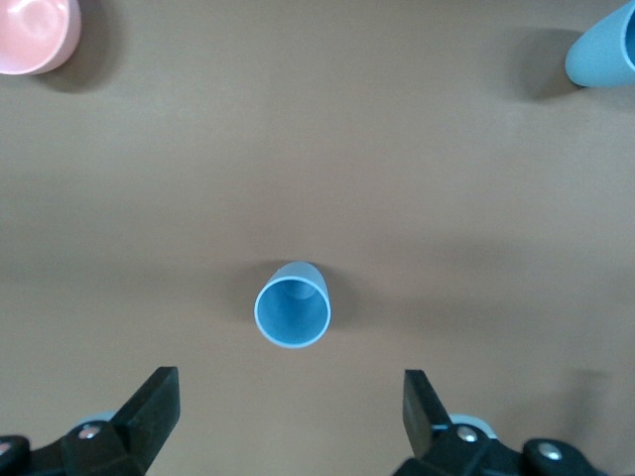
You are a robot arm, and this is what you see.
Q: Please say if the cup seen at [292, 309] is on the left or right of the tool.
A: left
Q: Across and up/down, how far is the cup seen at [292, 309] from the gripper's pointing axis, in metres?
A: left by 0.021; down by 0.064
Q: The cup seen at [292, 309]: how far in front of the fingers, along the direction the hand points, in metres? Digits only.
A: 0.308
